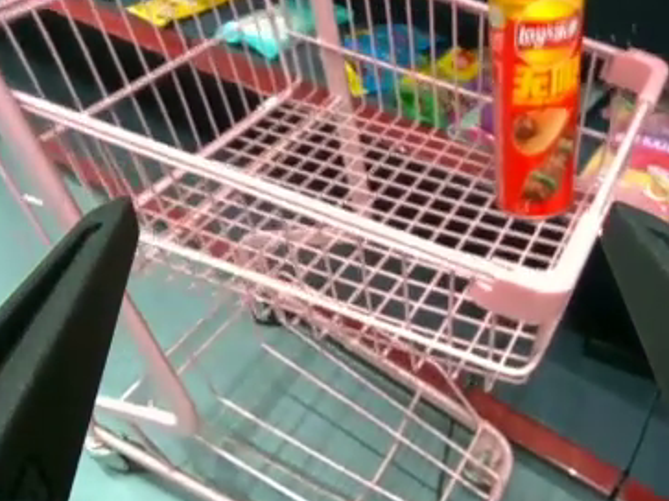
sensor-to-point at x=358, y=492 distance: 966mm.
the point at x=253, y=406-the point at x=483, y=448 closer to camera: The point at x=483, y=448.
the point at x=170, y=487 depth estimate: 983mm.
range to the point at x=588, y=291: 1024mm.
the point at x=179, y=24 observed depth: 1030mm.
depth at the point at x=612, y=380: 1014mm.
